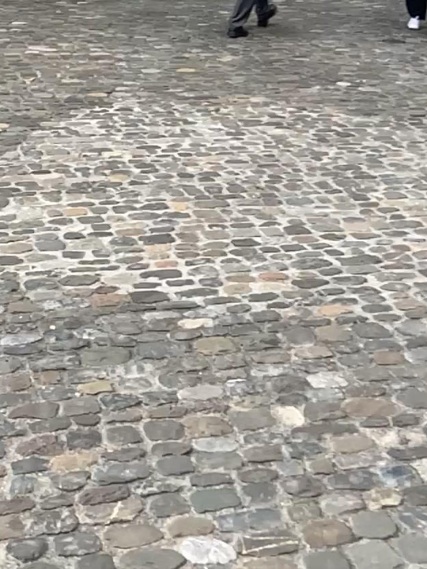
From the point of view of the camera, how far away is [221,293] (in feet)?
11.2

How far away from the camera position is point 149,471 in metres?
2.44

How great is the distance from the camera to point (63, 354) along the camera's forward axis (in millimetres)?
2963

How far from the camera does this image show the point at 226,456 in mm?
2517

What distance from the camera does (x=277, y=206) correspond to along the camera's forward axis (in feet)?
14.0

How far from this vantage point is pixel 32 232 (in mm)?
3850

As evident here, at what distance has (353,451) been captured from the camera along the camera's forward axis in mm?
2566

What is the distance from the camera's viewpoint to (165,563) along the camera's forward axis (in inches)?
84.4

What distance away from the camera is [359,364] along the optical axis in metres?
2.99
